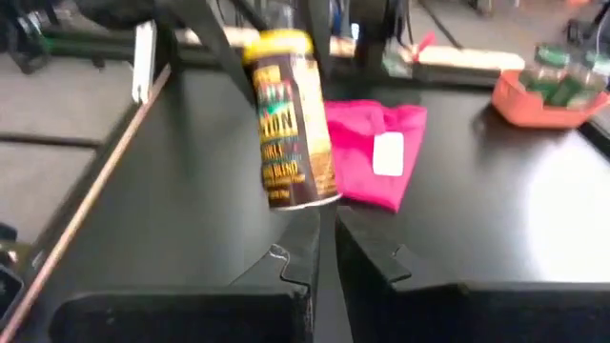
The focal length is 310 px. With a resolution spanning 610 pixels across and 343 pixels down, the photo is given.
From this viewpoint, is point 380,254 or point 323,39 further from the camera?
point 323,39

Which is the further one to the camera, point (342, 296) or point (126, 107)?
point (126, 107)

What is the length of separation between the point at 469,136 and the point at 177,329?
0.531 meters

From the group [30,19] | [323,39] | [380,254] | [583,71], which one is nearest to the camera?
[380,254]

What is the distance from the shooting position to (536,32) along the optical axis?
141.11 inches

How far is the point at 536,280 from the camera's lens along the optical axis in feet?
1.015

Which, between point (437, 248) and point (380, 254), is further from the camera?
point (437, 248)

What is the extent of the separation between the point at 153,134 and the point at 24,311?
232 millimetres

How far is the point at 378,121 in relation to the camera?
387 mm

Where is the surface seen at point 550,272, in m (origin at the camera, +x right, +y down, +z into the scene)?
(0.258, 0.106, 0.319)

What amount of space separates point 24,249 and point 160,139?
0.599ft

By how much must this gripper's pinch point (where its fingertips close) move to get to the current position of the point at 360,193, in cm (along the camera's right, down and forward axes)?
(5.5, 0.9, 24.5)

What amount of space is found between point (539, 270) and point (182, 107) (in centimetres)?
49.2

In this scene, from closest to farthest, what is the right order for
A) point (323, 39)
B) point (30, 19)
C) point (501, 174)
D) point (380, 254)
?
point (380, 254) → point (323, 39) → point (501, 174) → point (30, 19)

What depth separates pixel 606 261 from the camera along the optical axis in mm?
335

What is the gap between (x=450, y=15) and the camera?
3.757 metres

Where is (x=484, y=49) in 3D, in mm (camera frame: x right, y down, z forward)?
(1817, -1205, 3068)

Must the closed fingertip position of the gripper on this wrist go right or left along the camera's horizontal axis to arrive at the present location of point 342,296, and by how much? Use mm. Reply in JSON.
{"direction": "right", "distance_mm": 25}

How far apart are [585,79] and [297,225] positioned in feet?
1.995

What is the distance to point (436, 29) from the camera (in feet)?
11.059

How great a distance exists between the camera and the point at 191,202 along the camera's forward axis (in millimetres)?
336

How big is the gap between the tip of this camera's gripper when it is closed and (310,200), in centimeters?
7.9

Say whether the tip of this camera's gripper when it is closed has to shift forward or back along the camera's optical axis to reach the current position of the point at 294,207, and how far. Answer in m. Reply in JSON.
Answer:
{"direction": "forward", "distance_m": 0.080}

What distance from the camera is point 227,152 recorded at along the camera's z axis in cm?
40.0

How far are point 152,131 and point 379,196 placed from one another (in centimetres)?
30.8

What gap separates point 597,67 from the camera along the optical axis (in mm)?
467

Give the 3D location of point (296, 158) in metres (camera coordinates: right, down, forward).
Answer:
(-0.004, -0.007, 0.187)
